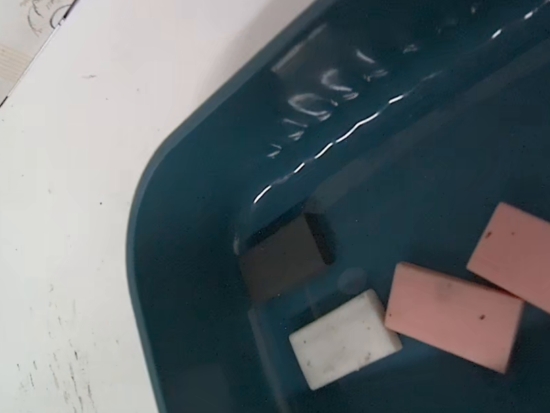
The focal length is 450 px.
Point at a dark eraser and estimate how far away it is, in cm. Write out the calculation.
Position in the image: (290, 255)
Edges: (269, 234), (297, 285)
Apparent size = √((297 − 269)² + (285 − 234)²) = 58 px
Actual size ≈ 2.5 cm
Distance = focal length × actual size / apparent size = 450 × 2.5 / 58 = 19.4 cm
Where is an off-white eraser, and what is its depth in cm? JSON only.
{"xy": [349, 337], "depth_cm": 19.0}
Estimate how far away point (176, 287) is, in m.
0.204
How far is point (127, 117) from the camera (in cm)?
30.5
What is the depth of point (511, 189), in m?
0.162
